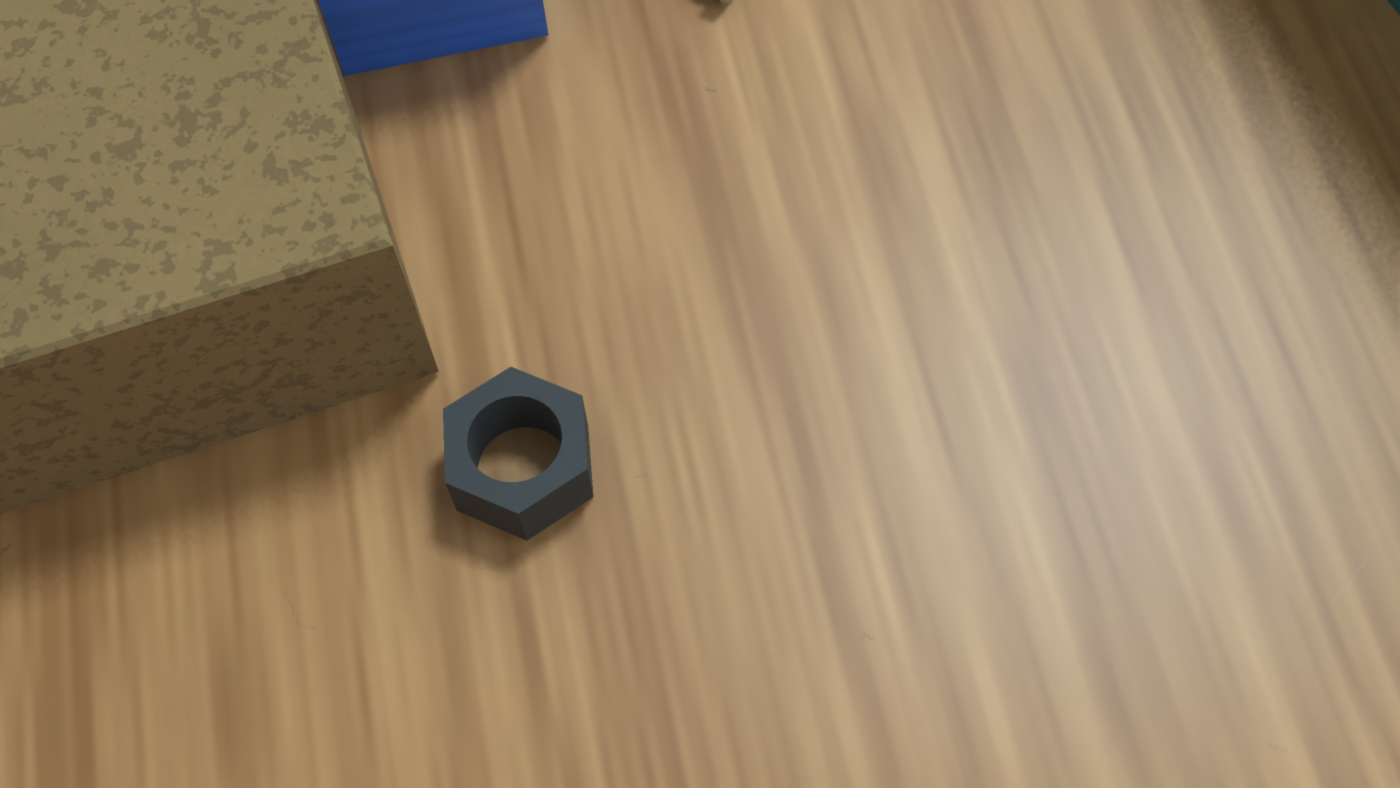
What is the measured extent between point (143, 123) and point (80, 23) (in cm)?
2.0

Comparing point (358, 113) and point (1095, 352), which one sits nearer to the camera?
point (1095, 352)

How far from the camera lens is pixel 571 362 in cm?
23.5

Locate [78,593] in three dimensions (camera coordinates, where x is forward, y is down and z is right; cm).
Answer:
(22.0, 2.7, -8.5)

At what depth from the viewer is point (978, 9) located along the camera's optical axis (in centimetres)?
26.2

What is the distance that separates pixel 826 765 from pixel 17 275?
0.393ft

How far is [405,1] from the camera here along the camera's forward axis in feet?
0.807

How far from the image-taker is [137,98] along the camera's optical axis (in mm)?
212

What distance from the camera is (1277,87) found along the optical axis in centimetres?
25.4

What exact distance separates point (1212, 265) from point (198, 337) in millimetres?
145

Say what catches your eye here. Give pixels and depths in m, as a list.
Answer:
- nut (499, 416): 0.225 m

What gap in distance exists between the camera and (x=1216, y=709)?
0.688ft

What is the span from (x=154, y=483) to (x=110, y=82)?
2.20 inches

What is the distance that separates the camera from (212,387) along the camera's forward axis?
21.6 cm

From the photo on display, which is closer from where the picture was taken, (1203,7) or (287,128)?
(287,128)

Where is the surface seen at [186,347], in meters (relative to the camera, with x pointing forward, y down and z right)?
(0.206, -0.006, -0.066)

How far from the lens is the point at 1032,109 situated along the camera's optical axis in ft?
0.830

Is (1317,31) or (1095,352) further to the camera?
(1317,31)
